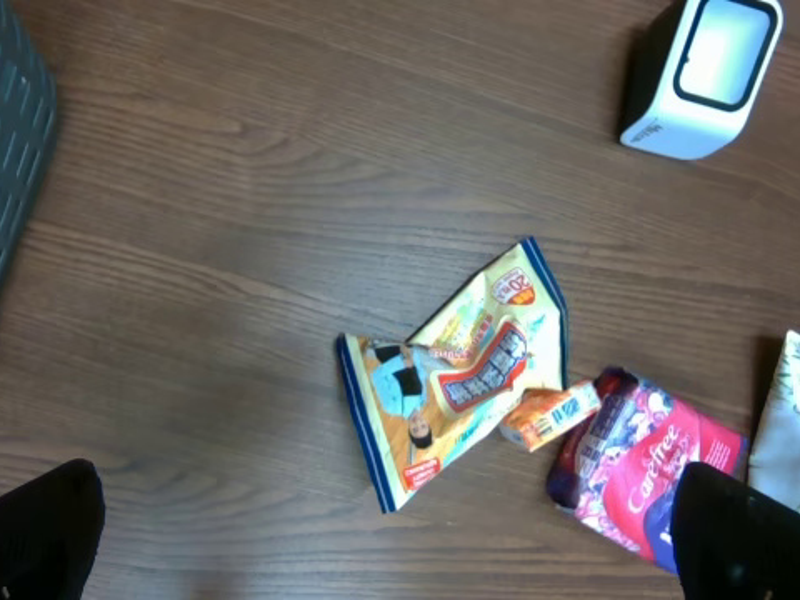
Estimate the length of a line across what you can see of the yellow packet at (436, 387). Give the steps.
Actual span: about 19.8 cm
Endpoints: (357, 429), (568, 318)
Span in the image = sqrt((568 - 357)^2 + (429 - 318)^2) = 238 px
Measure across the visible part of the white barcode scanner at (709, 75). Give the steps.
Actual span: about 10.5 cm
Endpoints: (634, 56), (756, 87)
Span in the image = sqrt((756 - 634)^2 + (87 - 56)^2) = 126 px
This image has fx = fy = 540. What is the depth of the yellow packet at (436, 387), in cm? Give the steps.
Depth = focal length * actual span / span in the image = 540 * 19.8 / 238 = 44.9 cm
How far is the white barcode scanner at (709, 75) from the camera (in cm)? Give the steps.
Depth = focal length * actual span / span in the image = 540 * 10.5 / 126 = 45.0 cm
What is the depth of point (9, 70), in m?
0.315
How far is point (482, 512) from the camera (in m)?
0.473
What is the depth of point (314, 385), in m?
0.451
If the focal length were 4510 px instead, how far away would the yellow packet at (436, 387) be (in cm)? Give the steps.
Depth = focal length * actual span / span in the image = 4510 * 19.8 / 238 = 375.2 cm
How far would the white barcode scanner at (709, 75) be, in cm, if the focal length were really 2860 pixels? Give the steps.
Depth = focal length * actual span / span in the image = 2860 * 10.5 / 126 = 238.3 cm
